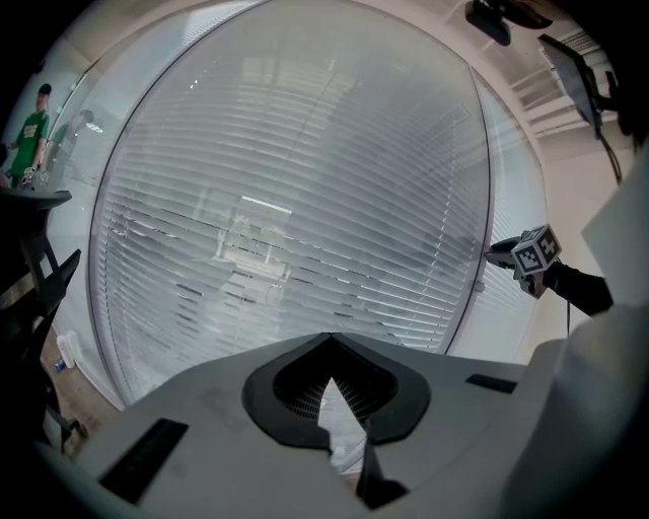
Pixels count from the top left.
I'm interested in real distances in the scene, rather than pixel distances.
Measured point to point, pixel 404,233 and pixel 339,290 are 171 mm apart.
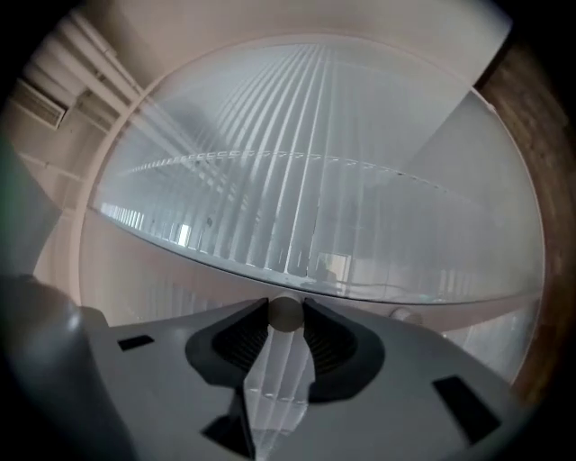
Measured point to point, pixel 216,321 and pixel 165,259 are 170 mm apart.
